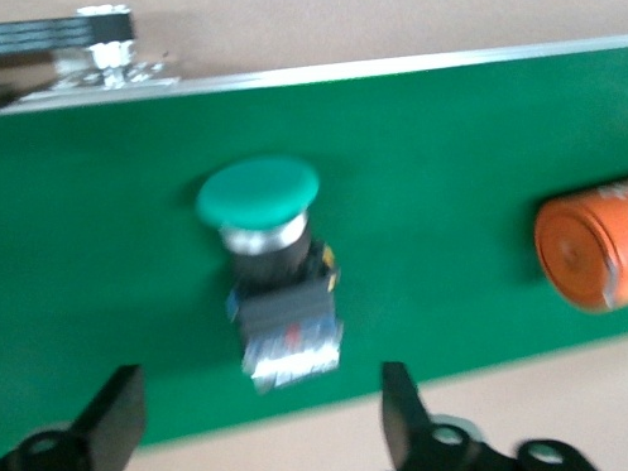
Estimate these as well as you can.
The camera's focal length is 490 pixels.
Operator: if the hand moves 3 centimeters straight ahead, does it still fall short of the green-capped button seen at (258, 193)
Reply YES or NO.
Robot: NO
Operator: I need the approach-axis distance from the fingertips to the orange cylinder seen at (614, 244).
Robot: 1.0 inches.
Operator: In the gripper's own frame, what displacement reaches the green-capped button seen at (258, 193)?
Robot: It's 0.1 inches to the left, 2.5 inches up and 0.5 inches forward.
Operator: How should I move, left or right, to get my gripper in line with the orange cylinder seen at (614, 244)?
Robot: Right for the orange cylinder seen at (614, 244).
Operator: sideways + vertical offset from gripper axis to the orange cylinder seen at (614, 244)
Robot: Aligning the claw with the orange cylinder seen at (614, 244) in the gripper's own frame takes 5.2 inches to the right and 1.6 inches up.
